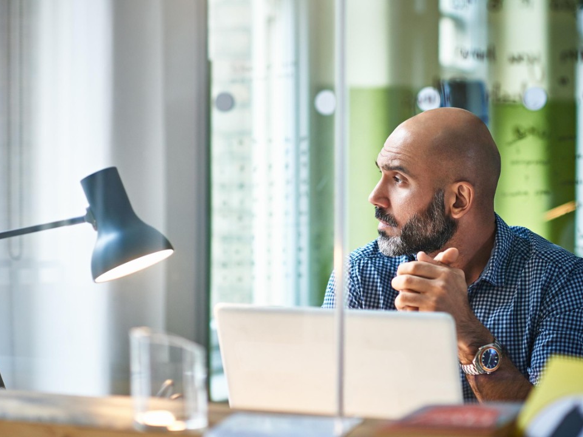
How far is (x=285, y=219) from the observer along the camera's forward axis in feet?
9.89

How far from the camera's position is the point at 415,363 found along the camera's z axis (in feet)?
3.20

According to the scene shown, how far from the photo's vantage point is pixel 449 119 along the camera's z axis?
1.79 m

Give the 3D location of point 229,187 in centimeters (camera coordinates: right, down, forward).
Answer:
(-25, -13, 294)

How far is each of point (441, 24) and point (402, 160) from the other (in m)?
1.41

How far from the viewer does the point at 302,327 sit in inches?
40.7

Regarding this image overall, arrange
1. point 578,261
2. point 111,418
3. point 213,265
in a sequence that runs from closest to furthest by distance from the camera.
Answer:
point 111,418 → point 578,261 → point 213,265

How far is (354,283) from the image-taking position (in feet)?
6.02

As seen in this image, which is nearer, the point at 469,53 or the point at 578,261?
the point at 578,261

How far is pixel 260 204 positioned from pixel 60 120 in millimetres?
1315

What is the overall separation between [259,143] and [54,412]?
84.1 inches

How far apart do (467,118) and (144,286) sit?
88 centimetres

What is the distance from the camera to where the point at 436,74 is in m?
2.98

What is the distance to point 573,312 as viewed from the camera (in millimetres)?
1547

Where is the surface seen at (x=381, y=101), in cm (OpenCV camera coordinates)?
(37, -48, 302)

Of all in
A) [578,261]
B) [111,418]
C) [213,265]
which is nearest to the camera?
[111,418]

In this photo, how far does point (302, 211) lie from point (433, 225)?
4.09ft

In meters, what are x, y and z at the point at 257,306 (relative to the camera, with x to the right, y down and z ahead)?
(-0.05, 0.13, 1.08)

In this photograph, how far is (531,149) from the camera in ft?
9.47

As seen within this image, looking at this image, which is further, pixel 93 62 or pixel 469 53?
pixel 469 53

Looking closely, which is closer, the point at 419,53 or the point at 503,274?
the point at 503,274

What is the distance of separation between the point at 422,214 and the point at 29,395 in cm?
106

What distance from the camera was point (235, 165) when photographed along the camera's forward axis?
295 cm
